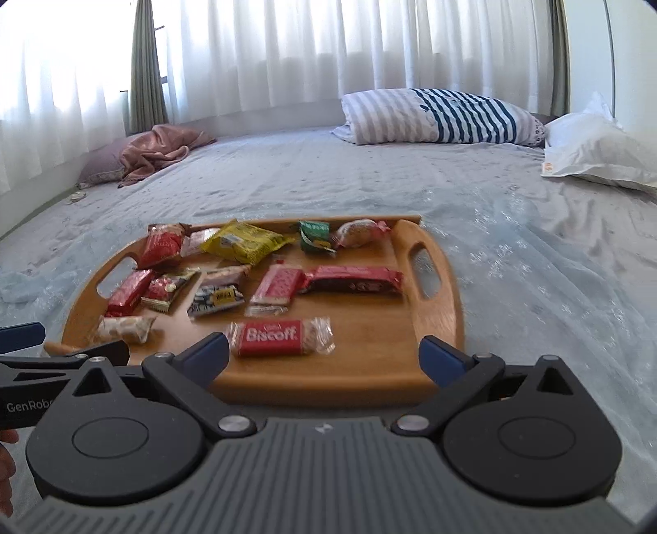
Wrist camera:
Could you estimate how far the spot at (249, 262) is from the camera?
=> That's 0.316 meters.
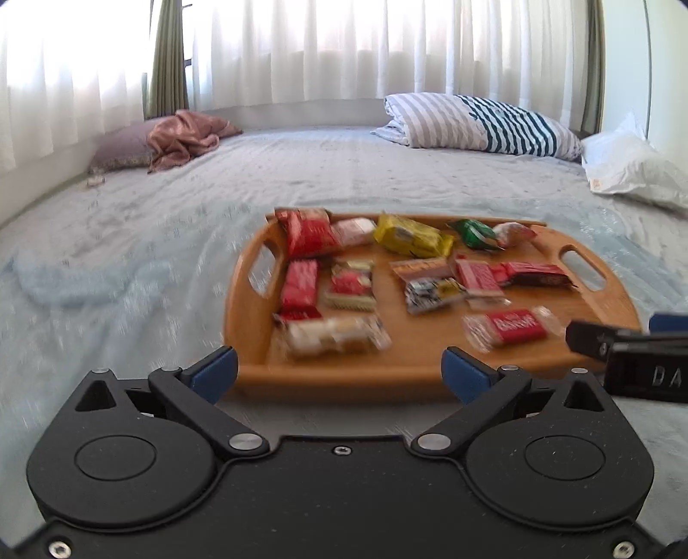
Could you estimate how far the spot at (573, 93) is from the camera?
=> That's 1.260 meters.
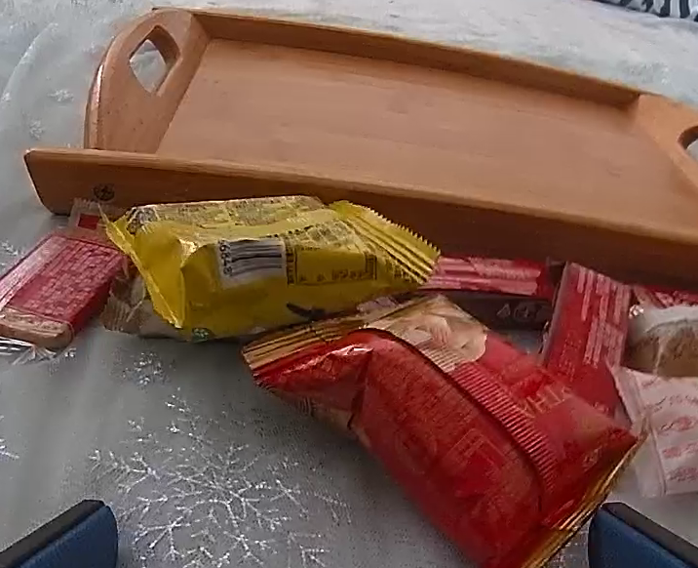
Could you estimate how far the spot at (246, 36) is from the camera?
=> That's 0.462 meters.
